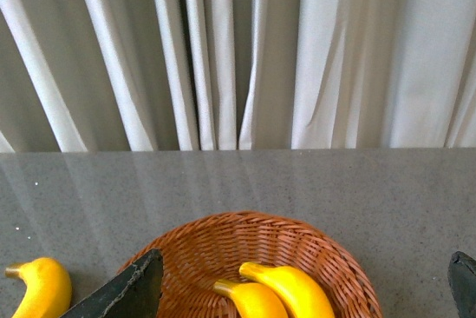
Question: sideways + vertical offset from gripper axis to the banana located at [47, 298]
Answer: 9.2 inches to the left, then 7.7 inches down

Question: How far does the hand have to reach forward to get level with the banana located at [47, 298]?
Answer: 6.2 inches

